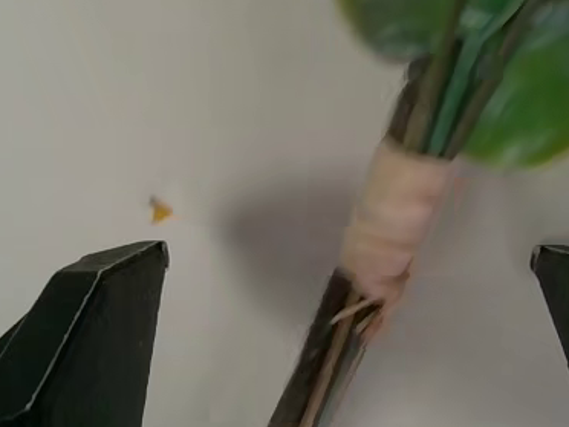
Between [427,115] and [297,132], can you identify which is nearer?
[427,115]

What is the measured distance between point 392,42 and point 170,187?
0.189 feet

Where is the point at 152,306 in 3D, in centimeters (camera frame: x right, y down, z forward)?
(-2.1, 1.5, 9.8)

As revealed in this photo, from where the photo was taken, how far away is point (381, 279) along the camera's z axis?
105mm

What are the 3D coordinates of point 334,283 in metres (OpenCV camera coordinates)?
(0.008, 0.012, 0.101)

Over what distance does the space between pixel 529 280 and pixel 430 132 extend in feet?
0.129

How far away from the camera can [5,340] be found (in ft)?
0.227

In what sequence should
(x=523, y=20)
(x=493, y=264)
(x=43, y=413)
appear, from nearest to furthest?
(x=43, y=413), (x=523, y=20), (x=493, y=264)

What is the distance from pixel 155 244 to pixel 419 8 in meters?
0.056

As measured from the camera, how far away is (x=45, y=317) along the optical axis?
0.230 ft

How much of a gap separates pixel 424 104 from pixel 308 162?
1.61 inches

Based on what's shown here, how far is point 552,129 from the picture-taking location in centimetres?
9.8

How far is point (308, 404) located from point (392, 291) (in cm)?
2.3

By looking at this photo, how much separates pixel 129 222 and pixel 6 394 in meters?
0.075

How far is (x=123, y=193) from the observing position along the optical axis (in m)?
0.134

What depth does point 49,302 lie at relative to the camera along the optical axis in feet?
0.239

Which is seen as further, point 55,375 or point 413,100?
point 413,100

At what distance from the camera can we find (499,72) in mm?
87

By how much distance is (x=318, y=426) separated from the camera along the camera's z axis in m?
0.102

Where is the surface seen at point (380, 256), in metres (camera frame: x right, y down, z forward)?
(0.016, 0.007, 0.104)

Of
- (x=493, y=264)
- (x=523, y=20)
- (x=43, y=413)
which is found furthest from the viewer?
(x=493, y=264)

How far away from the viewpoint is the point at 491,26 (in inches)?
3.26

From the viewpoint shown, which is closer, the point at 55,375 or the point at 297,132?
the point at 55,375
